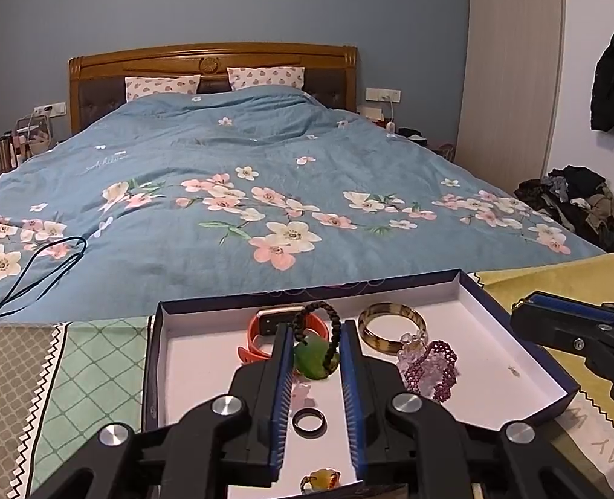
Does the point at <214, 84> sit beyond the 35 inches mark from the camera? yes
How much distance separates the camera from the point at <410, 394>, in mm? 82 millimeters
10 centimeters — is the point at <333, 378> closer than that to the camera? no
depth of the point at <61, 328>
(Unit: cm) 28.4 centimeters
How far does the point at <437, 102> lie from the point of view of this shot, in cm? 240.2 centimeters
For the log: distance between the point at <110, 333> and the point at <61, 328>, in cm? 5.3 centimeters
